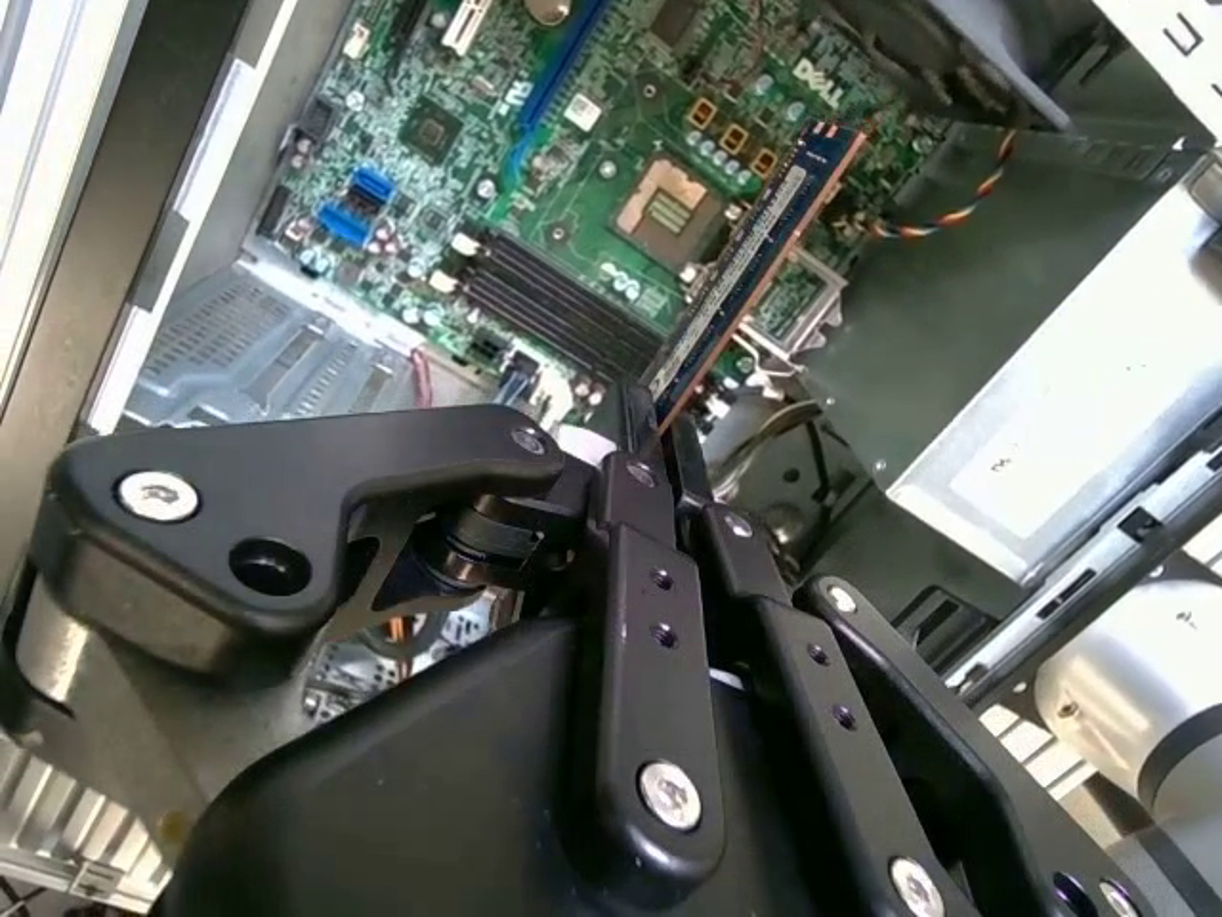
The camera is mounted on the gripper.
gripper aperture needed for the processor chip near <669, 218>?
A: 4.3 cm B: 9.4 cm C: 0.9 cm D: 2.0 cm
A: 4.3 cm
